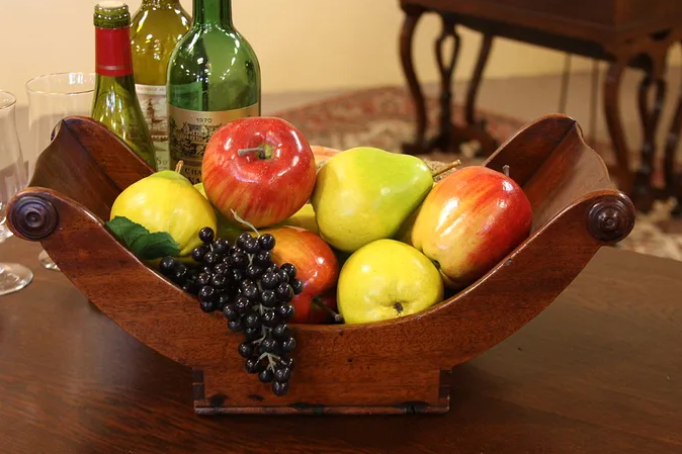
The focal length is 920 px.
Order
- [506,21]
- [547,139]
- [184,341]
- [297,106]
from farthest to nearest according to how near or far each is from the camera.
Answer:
[297,106] > [506,21] > [547,139] > [184,341]

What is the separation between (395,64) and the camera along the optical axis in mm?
3925

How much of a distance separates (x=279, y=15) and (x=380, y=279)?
2.94 meters

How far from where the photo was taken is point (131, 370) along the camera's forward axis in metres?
0.83

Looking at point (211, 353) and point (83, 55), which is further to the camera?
point (83, 55)

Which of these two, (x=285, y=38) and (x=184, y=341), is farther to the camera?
(x=285, y=38)

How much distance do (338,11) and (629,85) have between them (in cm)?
145

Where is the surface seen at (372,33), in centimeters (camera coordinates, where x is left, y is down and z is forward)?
(-13, -81, 383)

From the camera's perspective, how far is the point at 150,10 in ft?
3.58

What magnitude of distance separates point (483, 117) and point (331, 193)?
2880 millimetres

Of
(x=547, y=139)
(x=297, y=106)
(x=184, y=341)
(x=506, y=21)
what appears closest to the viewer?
(x=184, y=341)

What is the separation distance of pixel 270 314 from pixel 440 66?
2.59 m

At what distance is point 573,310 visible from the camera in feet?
3.21

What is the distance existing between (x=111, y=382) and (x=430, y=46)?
3.37 m

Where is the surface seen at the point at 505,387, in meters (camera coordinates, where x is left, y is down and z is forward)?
(-0.15, 0.15, 0.83)

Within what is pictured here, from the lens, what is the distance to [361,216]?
2.62 feet

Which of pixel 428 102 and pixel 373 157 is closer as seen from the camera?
pixel 373 157

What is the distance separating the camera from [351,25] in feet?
12.3

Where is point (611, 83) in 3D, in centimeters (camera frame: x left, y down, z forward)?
(-73, -39, 248)

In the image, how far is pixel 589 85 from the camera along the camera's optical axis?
4.09m

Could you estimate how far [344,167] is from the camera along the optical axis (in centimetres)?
81

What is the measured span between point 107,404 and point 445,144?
2.61m

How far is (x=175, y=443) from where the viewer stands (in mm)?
737
